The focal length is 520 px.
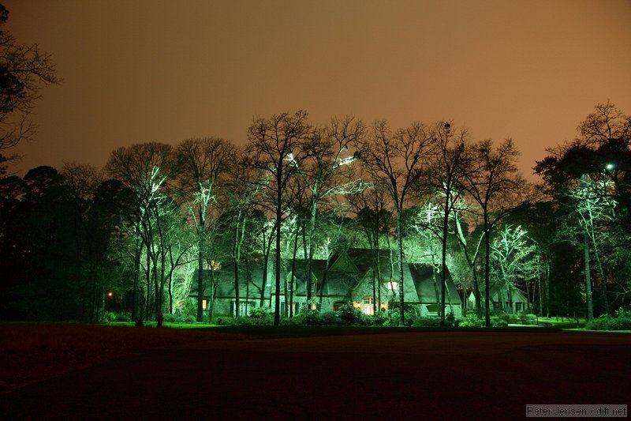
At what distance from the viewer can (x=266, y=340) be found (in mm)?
23594

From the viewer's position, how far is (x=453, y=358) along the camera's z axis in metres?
14.5

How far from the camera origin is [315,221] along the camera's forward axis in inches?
1674

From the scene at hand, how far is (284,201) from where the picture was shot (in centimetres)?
4322

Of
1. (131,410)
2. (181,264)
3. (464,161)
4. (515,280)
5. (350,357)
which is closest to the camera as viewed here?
(131,410)

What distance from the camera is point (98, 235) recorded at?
173ft

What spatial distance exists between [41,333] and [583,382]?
19464 mm

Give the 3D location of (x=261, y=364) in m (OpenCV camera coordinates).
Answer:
(-1.40, 3.99, 13.52)

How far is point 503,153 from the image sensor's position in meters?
41.7

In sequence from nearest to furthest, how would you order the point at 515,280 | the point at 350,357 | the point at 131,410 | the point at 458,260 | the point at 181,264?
the point at 131,410 → the point at 350,357 → the point at 181,264 → the point at 458,260 → the point at 515,280

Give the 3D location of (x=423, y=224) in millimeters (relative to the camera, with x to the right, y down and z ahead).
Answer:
(8997, 1186, 43531)

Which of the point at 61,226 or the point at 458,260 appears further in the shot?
the point at 458,260

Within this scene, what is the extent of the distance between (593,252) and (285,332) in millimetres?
28020

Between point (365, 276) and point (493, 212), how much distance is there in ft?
62.6

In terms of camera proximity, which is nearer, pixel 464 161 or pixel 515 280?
pixel 464 161

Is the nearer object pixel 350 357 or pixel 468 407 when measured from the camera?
pixel 468 407

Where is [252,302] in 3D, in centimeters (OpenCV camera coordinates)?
(-862, 1253, 7075)

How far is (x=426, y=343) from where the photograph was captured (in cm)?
1962

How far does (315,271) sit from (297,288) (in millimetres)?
4112

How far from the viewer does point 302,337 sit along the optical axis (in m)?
25.2

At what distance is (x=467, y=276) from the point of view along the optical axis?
73375 millimetres

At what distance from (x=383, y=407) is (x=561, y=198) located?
136 feet

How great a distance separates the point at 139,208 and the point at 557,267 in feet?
161
